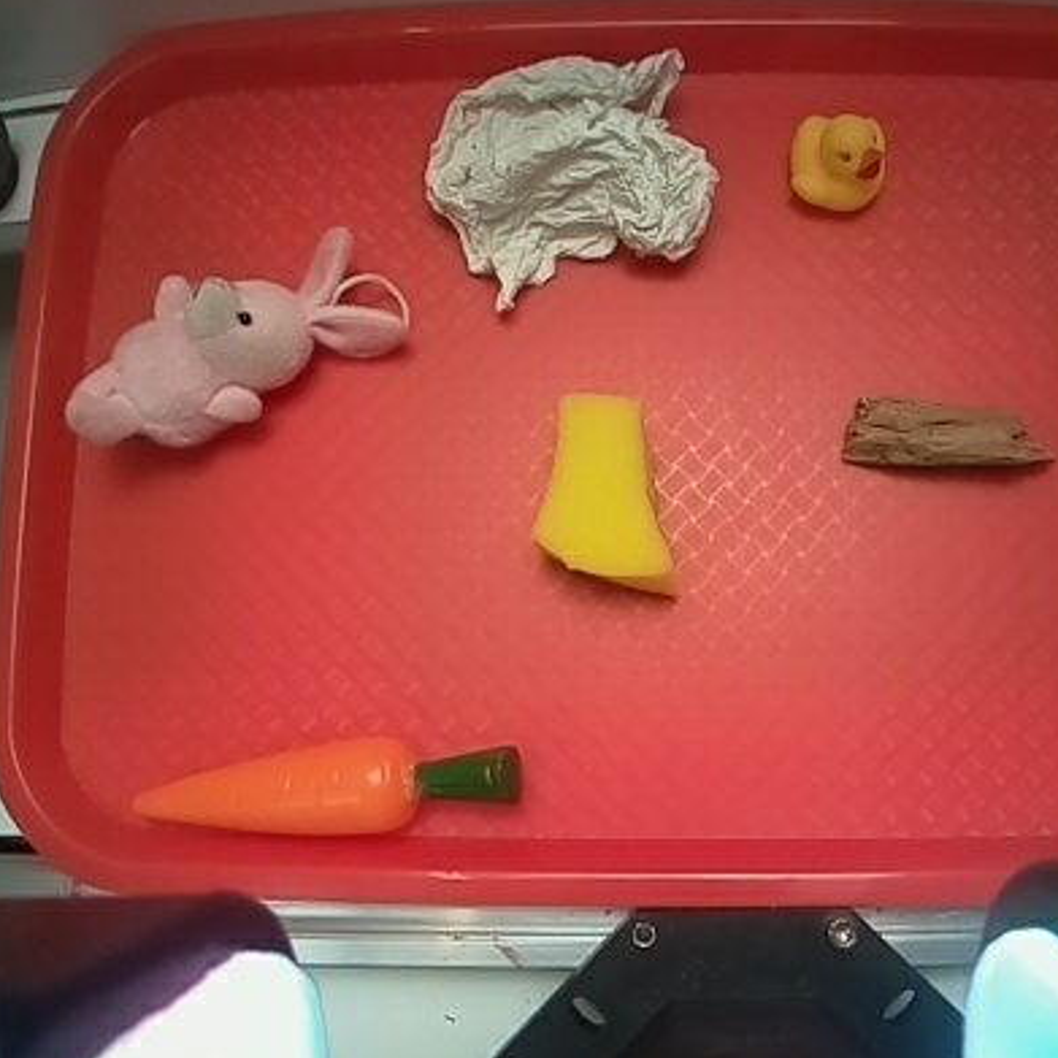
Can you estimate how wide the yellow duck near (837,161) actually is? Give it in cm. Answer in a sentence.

Edge to edge, the yellow duck near (837,161) spans 3.2 cm.

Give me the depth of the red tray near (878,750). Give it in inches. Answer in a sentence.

The range from the camera to the red tray near (878,750) is 11.4 in.

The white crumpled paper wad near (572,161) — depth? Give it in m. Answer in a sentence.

The camera sees the white crumpled paper wad near (572,161) at a depth of 0.286 m.

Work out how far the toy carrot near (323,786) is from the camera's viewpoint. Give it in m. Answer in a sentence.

The depth of the toy carrot near (323,786) is 0.274 m.

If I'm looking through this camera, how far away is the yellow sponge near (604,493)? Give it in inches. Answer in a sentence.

The range from the camera to the yellow sponge near (604,493) is 10.6 in.

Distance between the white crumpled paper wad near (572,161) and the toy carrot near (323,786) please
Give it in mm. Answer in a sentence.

The vector from the white crumpled paper wad near (572,161) to the toy carrot near (323,786) has a length of 215 mm.

